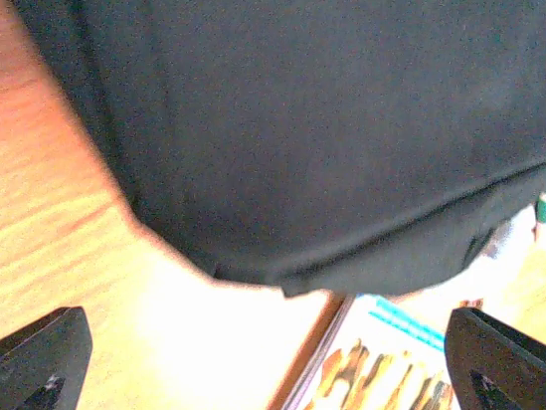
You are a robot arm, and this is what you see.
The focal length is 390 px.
Q: gripper right or left of the large black soft fabric backpack at (329, 119)?
A: Left.
Q: Would the book at (375, 372) have to shift to the right or to the left to be centred horizontally in the shot?
A: Left.
Q: On screen, relative to the large black soft fabric backpack at (329, 119), is the book at (375, 372) up or down?
A: Down.
